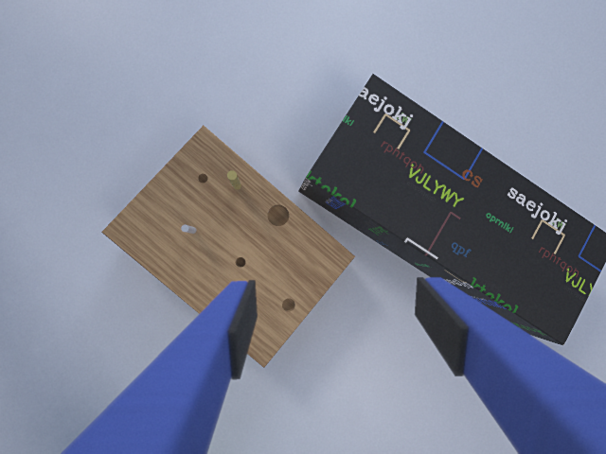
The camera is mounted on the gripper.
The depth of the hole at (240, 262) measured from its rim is 0.7 cm.
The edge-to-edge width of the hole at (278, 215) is 1.4 cm.
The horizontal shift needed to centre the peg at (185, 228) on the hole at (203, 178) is 3.3 cm.
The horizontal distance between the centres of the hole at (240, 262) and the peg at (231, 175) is 4.8 cm.
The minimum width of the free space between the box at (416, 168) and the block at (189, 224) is 1.4 cm.
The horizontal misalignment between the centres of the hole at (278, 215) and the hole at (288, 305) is 5.6 cm.
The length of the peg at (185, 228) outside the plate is 1.9 cm.
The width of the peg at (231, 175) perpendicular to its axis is 0.5 cm.
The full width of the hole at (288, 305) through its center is 0.8 cm.
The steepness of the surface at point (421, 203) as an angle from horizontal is 0 deg.
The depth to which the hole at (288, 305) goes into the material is 0.5 cm.
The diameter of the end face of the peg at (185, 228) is 0.4 cm.
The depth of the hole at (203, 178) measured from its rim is 0.4 cm.
